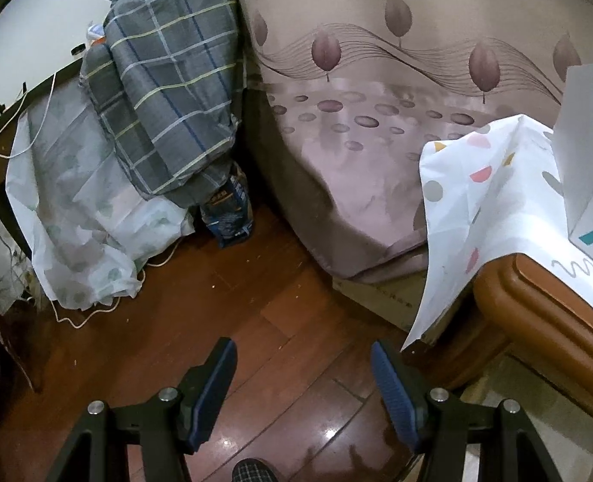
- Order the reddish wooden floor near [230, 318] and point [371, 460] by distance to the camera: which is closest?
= point [371, 460]
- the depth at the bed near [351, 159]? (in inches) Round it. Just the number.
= 19
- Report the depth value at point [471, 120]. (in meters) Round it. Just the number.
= 0.35
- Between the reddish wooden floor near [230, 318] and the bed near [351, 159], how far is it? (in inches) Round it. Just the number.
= 19
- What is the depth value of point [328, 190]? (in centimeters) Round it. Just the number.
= 50
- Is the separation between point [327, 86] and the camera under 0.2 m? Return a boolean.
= False
